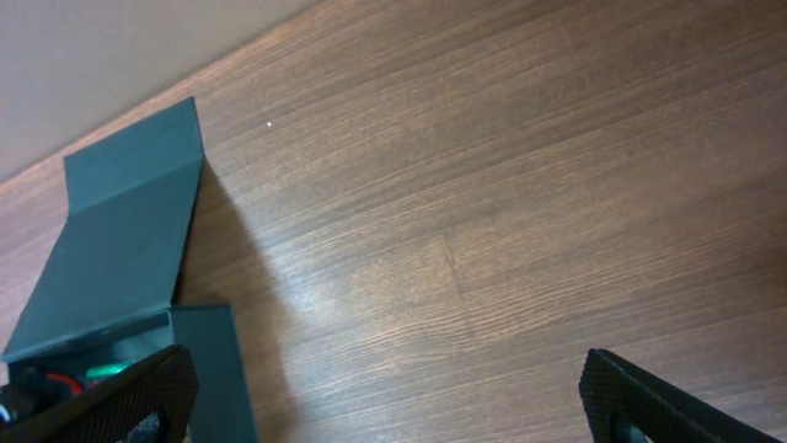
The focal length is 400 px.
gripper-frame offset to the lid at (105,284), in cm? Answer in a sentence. The gripper should go 27.4 cm to the left, 14.2 cm down and 24.5 cm forward.
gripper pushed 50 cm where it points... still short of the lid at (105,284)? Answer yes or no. No
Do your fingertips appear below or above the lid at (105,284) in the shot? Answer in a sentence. In the shot, the fingertips are below the lid at (105,284).
